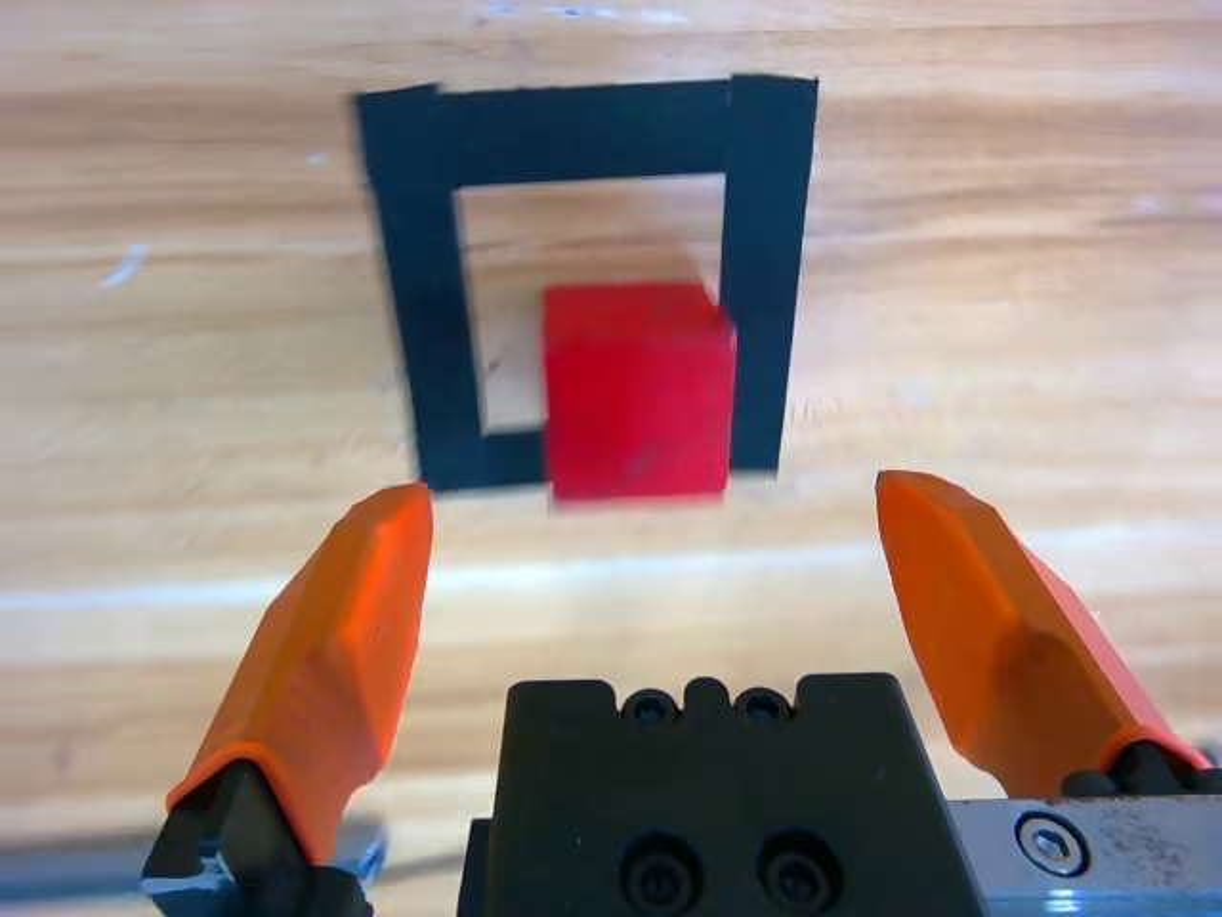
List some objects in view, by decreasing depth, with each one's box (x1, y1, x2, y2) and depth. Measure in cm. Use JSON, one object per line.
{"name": "black tape square", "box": [355, 76, 817, 491], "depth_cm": 16.7}
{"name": "red cube", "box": [544, 283, 735, 501], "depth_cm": 15.7}

